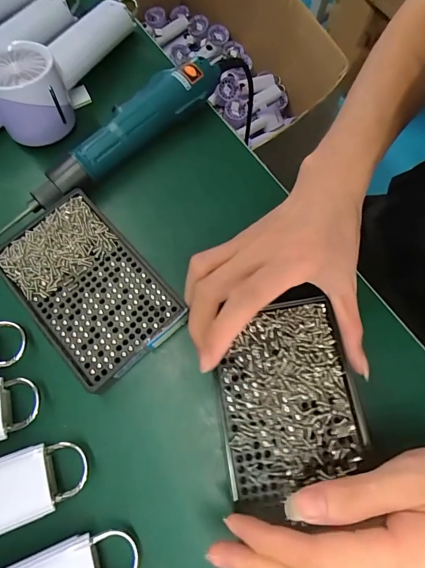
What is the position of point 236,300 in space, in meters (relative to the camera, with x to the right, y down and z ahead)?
(0.014, 0.009, 0.209)

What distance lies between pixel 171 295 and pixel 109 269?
0.053 meters

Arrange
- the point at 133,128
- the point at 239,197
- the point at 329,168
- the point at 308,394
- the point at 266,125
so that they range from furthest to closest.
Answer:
the point at 266,125
the point at 239,197
the point at 133,128
the point at 329,168
the point at 308,394

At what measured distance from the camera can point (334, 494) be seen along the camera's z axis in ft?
0.656

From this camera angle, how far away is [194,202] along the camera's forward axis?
356 millimetres

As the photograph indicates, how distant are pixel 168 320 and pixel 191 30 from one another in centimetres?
124.1

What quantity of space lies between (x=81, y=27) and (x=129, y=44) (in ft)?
0.182

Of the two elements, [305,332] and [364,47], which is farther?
[364,47]

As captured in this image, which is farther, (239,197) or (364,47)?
(364,47)

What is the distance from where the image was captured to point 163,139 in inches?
12.51

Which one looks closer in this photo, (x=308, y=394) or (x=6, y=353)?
(x=308, y=394)

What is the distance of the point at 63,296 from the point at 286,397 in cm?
17.9

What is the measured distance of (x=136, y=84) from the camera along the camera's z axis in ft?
1.228

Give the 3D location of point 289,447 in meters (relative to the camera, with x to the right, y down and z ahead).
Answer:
(0.049, 0.103, 0.240)

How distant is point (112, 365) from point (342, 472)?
0.544 ft

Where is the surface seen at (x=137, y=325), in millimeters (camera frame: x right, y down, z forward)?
(-56, 30, 275)

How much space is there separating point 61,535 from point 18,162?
0.999ft

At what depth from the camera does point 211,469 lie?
277 mm

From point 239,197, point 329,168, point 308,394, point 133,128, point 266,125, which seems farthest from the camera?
point 266,125

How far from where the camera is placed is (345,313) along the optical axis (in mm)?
243

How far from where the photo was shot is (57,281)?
28.2 cm

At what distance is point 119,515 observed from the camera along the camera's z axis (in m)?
0.258

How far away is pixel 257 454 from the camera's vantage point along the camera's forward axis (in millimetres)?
241
